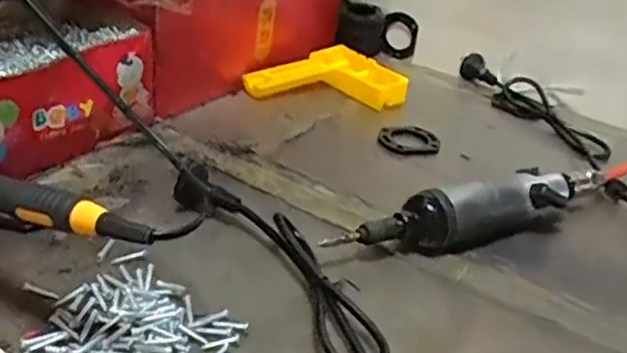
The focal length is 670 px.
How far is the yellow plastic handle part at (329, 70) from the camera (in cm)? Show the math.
Edge pixels: (242, 75), (407, 92)
Real size parallel to the image plane ≈ 18.1 cm
Size in the image = √((407 - 242)² + (92 - 75)²) = 166 px
Depth = focal length · real size / size in the image = 670 · 18.1 / 166 = 73.1 cm
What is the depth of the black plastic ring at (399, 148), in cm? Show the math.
Edge pixels: (377, 140), (440, 140)
Real size parallel to the image plane ≈ 5.9 cm
Size in the image = 440 - 377 = 63 px
Depth = focal length · real size / size in the image = 670 · 5.9 / 63 = 62.7 cm
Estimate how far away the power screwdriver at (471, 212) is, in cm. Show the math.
Edge pixels: (319, 243), (603, 184)
Real size parallel to the image plane ≈ 21.6 cm
Size in the image = √((603 - 319)² + (243 - 184)²) = 290 px
Depth = focal length · real size / size in the image = 670 · 21.6 / 290 = 49.9 cm
